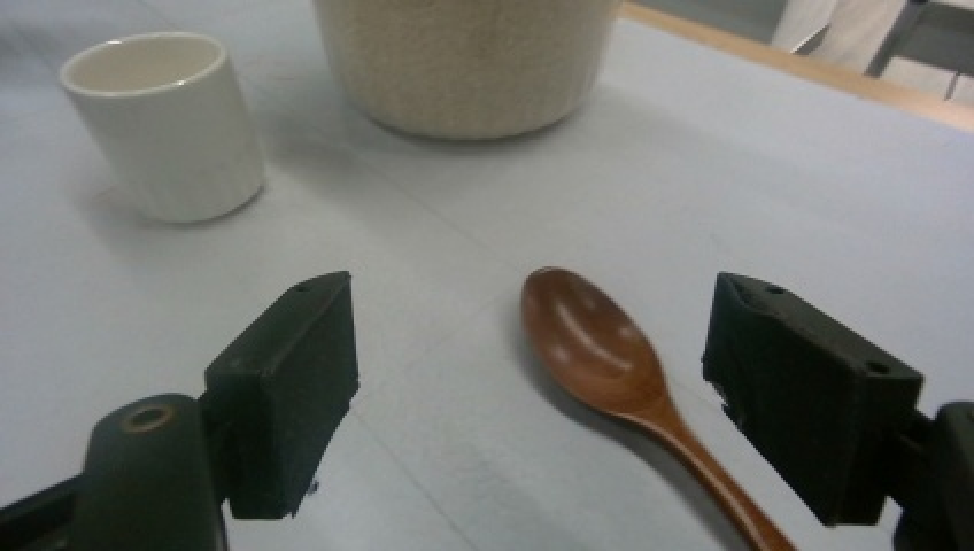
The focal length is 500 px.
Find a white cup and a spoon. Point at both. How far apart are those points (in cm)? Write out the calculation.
White cup: at (141, 92), depth ≈ 18.9 cm
Spoon: at (593, 347), depth ≈ 17.9 cm
Difference in the image plane ≈ 19.5 cm
Depth difference = 18.9 − 17.9 = 1.0 cm
Straight-line distance = √(difference in the image plane² + depth difference²) = √(19.5² + 1.0²) = 19.5 cm
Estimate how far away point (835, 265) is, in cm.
23.3
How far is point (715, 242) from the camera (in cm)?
24.2
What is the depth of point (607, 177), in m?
0.275
